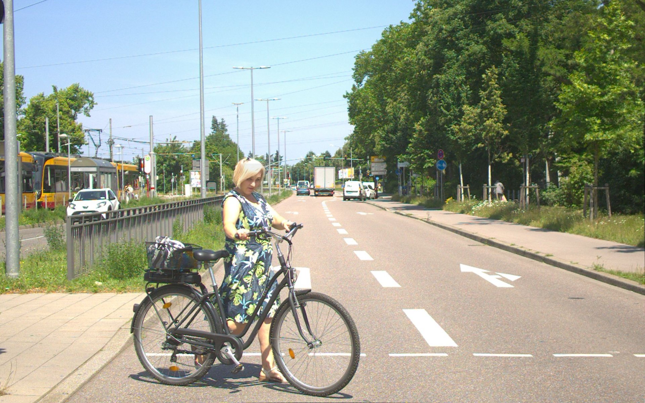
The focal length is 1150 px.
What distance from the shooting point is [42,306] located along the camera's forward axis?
1299 cm

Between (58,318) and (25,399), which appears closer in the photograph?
(25,399)

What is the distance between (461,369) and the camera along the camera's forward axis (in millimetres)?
9307

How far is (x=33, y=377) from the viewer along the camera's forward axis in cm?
857

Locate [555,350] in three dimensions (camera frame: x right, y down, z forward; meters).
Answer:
(2.13, 1.38, 10.43)

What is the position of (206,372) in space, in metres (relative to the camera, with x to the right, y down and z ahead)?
(-0.83, 1.27, 8.36)

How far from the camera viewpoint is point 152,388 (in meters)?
8.49

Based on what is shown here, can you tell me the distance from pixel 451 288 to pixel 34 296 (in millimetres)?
5796

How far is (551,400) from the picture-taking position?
26.4 ft

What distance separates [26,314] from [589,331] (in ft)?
19.3

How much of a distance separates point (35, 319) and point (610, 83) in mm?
22636

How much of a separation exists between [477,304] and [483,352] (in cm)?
413

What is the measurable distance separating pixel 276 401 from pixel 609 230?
21219mm

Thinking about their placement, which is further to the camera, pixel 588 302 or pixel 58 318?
pixel 588 302

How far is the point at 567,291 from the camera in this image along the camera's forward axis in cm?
1614

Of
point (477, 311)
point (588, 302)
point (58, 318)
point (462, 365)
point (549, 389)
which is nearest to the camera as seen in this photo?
point (549, 389)

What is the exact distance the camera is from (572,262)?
20.6 meters

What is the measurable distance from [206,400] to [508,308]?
21.7 ft

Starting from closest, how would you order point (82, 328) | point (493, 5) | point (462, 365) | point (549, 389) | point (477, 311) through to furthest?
point (549, 389), point (462, 365), point (82, 328), point (477, 311), point (493, 5)

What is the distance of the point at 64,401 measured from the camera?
776 cm

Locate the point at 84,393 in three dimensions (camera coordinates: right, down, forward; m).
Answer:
(-1.67, 1.38, 8.15)

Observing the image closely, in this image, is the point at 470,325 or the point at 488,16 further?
the point at 488,16

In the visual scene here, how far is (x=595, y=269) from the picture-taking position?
18.7 m
